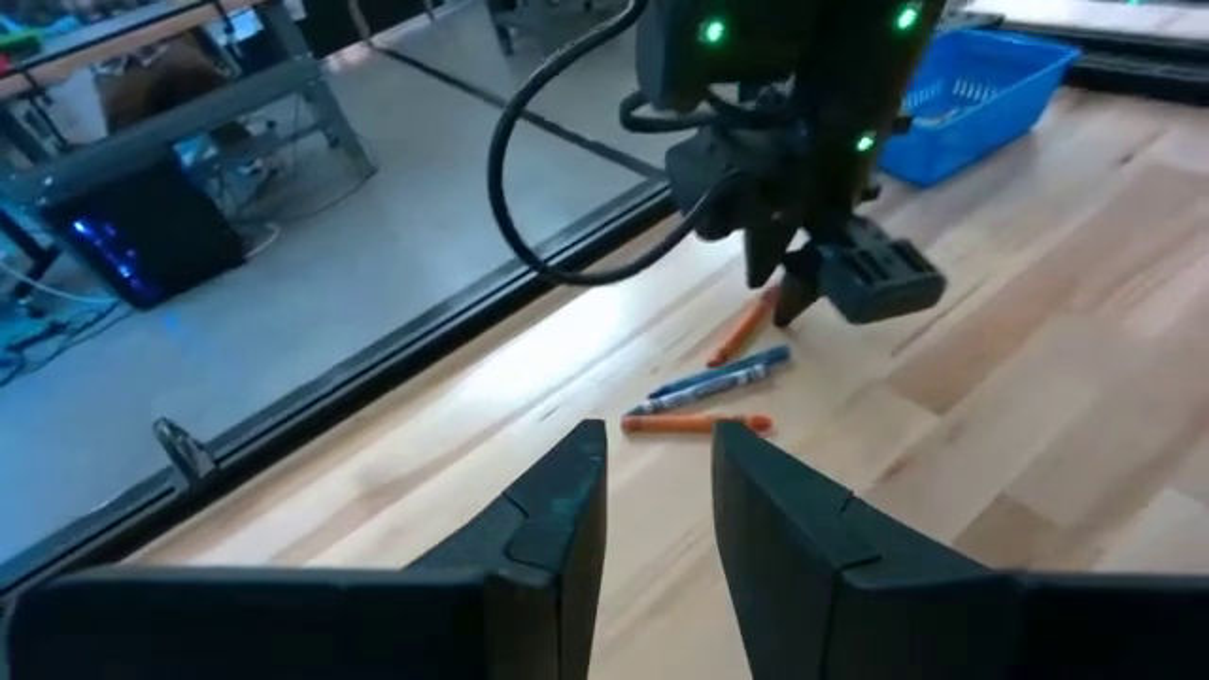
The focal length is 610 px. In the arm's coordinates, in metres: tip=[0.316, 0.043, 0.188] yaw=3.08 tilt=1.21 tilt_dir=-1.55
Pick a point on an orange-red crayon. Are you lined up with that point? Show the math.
Orange-red crayon: at (745, 329)
Going straight down, the gripper lands: below the picture
Offset right in the picture ≈ 0.042 m
Offset up in the picture ≈ 0.241 m
Picture right, in the arm's axes = (cos(yaw), sin(yaw)) = (cos(3.08), sin(3.08)) = (-0.998, 0.062)
Picture up, in the arm's axes = (-sin(yaw), cos(yaw)) = (-0.062, -0.998)
Move = offset right × picture right + offset up × picture up = 0.042 × (-0.998, 0.062) + 0.241 × (-0.062, -0.998) = (-0.057, -0.238) m
Target = tip + move = (0.316, 0.043) + (-0.057, -0.238) = (0.259, -0.195) m
Distance to move = √((-0.057)² + (-0.238)²) = 0.245 m
Lined up (within 0.02 m)? 0.245 ≥ 0.02, so no
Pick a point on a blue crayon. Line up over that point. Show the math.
Blue crayon: at (775, 357)
Going straight down, the gripper lands: below the picture
Offset right in the picture ≈ 0.056 m
Offset up in the picture ≈ 0.211 m
Picture right, in the arm's axes = (cos(yaw), sin(yaw)) = (cos(3.08), sin(3.08)) = (-0.998, 0.062)
Picture up, in the arm's axes = (-sin(yaw), cos(yaw)) = (-0.062, -0.998)
Move = offset right × picture right + offset up × picture up = 0.056 × (-0.998, 0.062) + 0.211 × (-0.062, -0.998) = (-0.069, -0.207) m
Target = tip + move = (0.316, 0.043) + (-0.069, -0.207) = (0.247, -0.164) m
Distance to move = √((-0.069)² + (-0.207)²) = 0.218 m
Lined up to begin with (within 0.02 m)? 0.218 ≥ 0.02, so no
